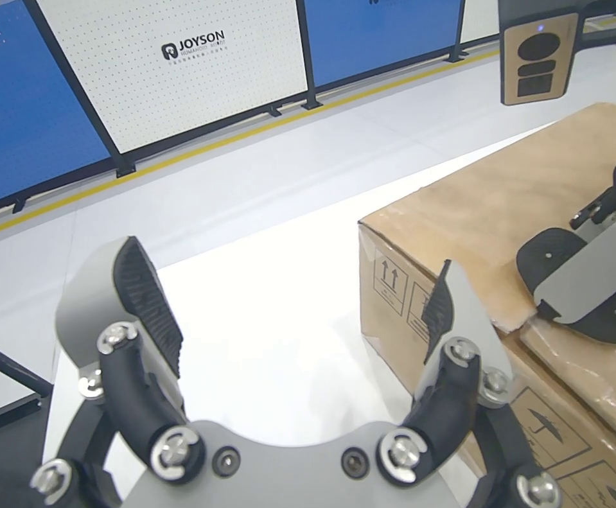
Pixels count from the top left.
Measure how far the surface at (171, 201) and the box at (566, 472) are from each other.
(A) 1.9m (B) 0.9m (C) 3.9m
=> (A)
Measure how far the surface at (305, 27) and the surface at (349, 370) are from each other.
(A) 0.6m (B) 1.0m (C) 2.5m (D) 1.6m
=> (C)
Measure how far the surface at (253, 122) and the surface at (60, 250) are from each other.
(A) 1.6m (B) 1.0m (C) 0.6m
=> (A)
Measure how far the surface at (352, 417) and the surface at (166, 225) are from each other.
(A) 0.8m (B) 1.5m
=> (B)
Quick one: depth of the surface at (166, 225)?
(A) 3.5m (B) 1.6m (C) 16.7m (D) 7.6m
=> (B)
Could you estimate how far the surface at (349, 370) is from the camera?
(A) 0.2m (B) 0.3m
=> (B)
